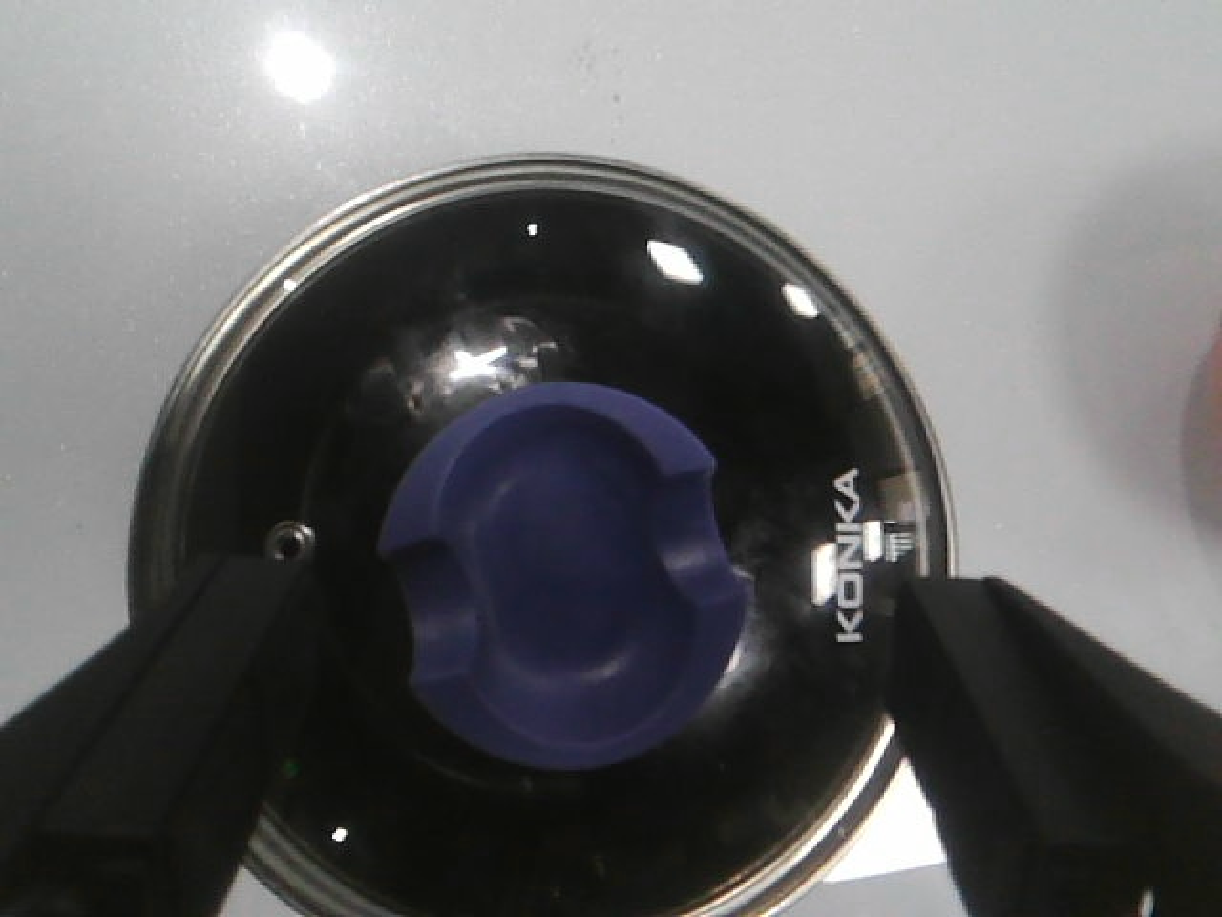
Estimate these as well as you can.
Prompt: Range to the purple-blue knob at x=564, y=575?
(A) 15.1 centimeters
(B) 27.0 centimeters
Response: A

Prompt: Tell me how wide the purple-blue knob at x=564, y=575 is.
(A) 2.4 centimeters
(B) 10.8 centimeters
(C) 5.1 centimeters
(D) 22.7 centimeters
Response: C

